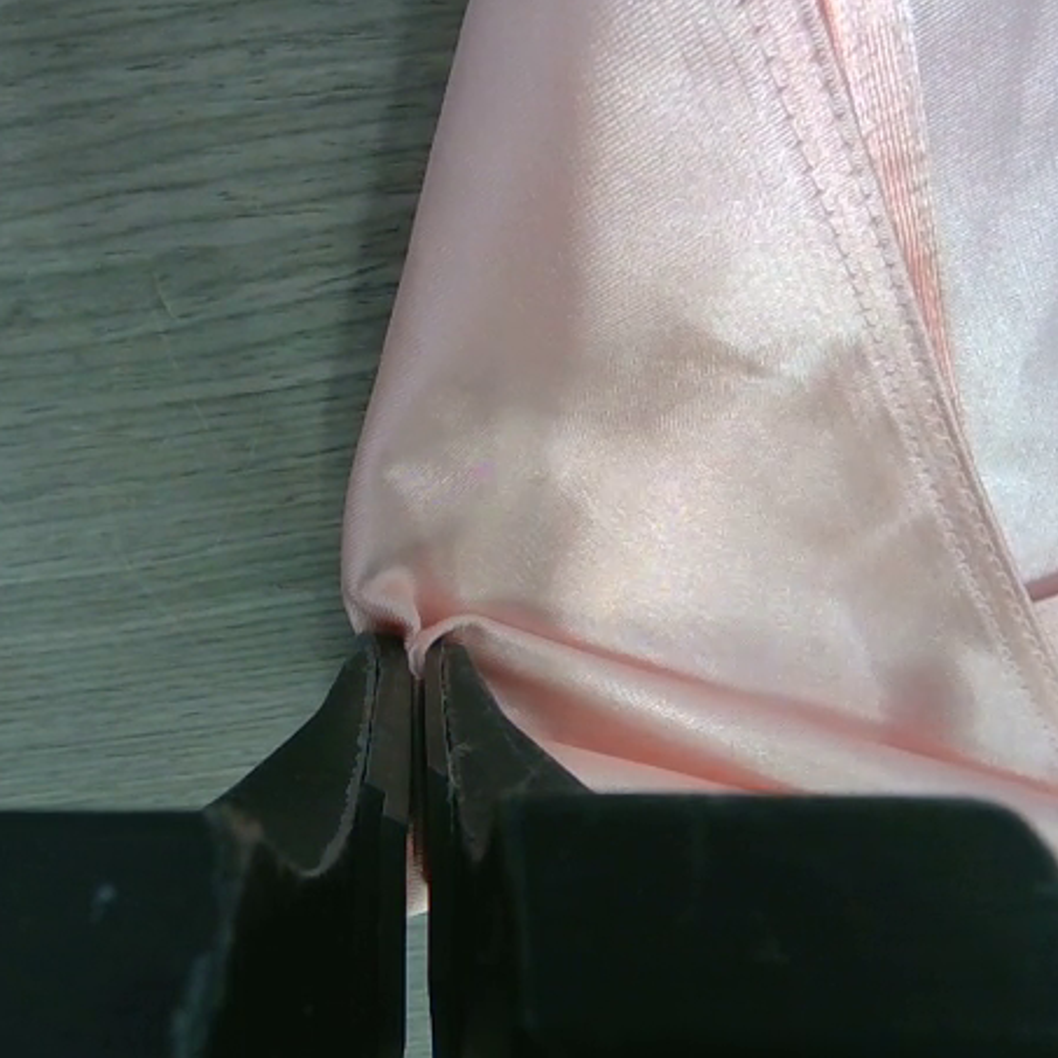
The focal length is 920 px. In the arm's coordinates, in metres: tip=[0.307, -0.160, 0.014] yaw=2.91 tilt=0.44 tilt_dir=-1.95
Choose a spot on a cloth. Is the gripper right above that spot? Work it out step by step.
Cloth: pixel (755, 400)
Going straight down, the gripper lands at: (412, 646)
Gap right in the picture ≈ 0.053 m
Gap up in the picture ≈ 0.042 m
Picture right, in the arm's axes = (cos(yaw), sin(yaw)) = (cos(2.91), sin(2.91)) = (-0.973, 0.230)
Picture up, in the arm's axes = (-sin(yaw), cos(yaw)) = (-0.230, -0.973)
Move = gap right * picture right + gap up * picture up = 0.053 * (-0.973, 0.230) + 0.042 * (-0.230, -0.973) = (-0.061, -0.029) m
New position = tip + move = (0.307, -0.160) + (-0.061, -0.029) = (0.246, -0.189) m
Length of the move = sqrt((-0.061)^2 + (-0.029)^2) = 0.068 m
Lined up (within 0.02 m)? 0.068 >= 0.02, so no
